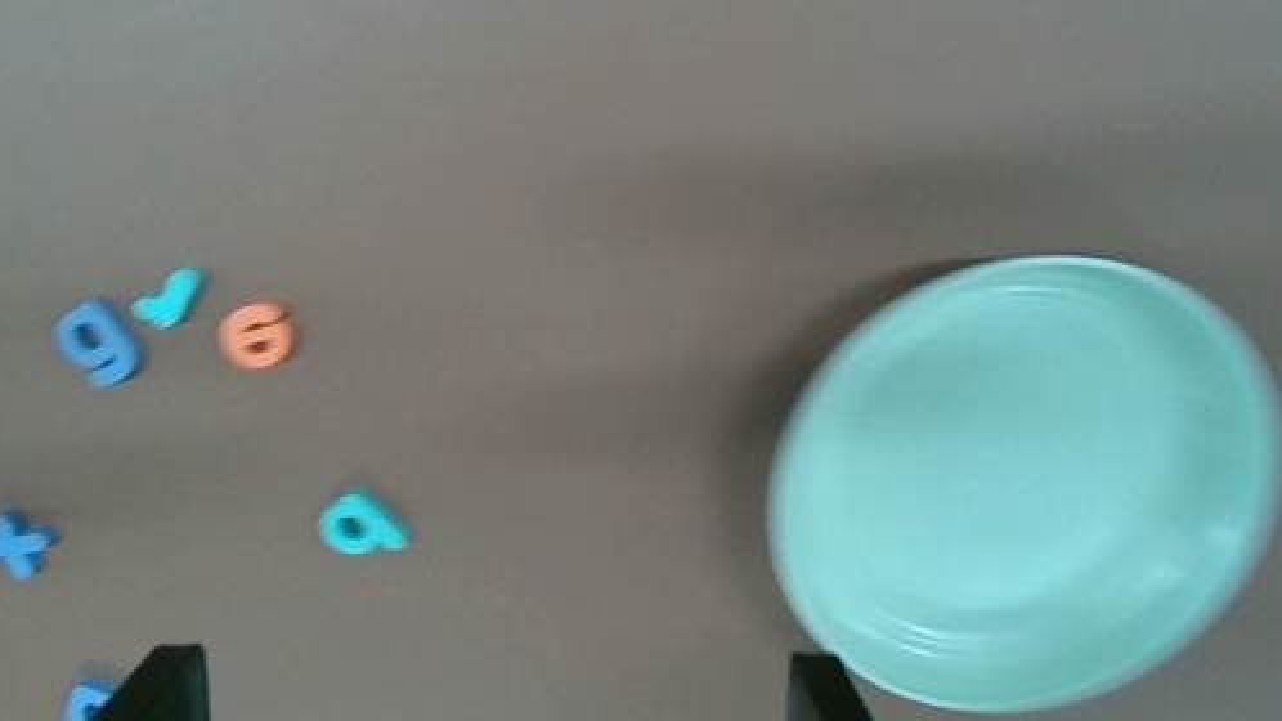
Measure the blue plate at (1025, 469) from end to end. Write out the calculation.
Real size ~ 20.2 cm
Edge pixels: (771, 482), (1280, 482)
Size in pixels = 1280 - 771 = 509 px
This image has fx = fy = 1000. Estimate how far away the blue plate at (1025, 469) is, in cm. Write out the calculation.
Distance = focal length * real size / size in pixels = 1000 * 20.2 / 509 = 39.7 cm
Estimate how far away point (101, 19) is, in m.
0.365
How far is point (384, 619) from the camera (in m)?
0.436
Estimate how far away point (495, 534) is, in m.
0.424
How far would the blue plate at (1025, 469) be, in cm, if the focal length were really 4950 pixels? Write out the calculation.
Distance = focal length * real size / size in pixels = 4950 * 20.2 / 509 = 196.4 cm
